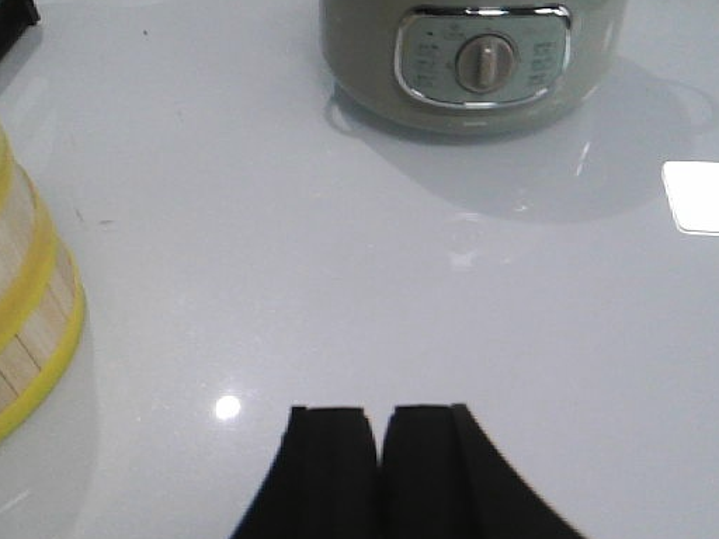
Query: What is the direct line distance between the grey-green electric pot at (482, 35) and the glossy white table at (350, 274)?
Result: Somewhere around 18.3 centimetres.
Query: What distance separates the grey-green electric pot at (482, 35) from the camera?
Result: It's 46.5 centimetres away.
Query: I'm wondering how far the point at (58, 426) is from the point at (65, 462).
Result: My estimate is 2.4 centimetres.
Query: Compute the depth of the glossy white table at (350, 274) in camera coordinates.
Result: I'd estimate 46.5 centimetres.
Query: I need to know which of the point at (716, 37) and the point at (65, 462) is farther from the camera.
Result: The point at (716, 37), it's more distant.
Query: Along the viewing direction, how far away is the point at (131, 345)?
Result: Its depth is about 43.0 centimetres.
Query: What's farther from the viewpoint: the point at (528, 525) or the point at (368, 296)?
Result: It would be the point at (368, 296).
